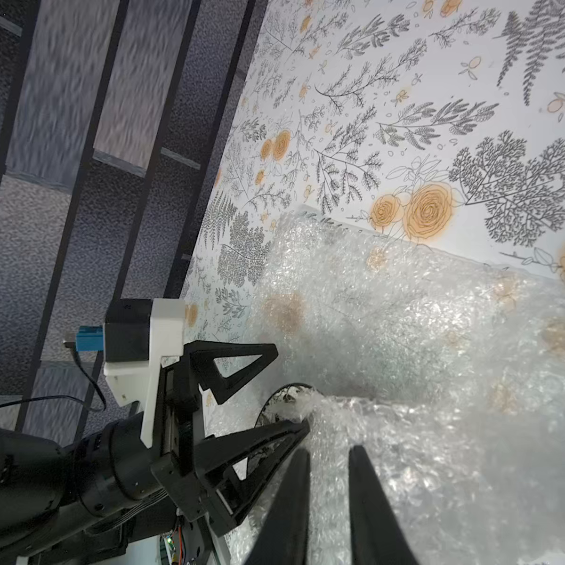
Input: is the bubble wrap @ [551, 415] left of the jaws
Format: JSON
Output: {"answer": false}
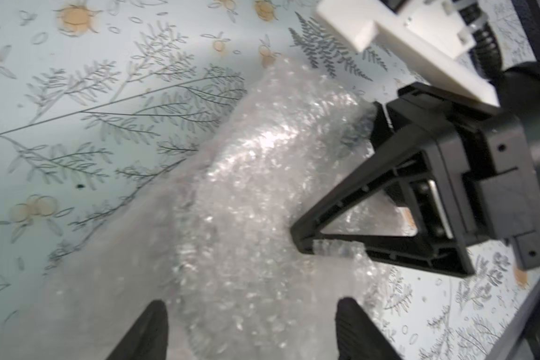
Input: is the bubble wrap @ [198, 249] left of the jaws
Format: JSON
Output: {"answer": true}
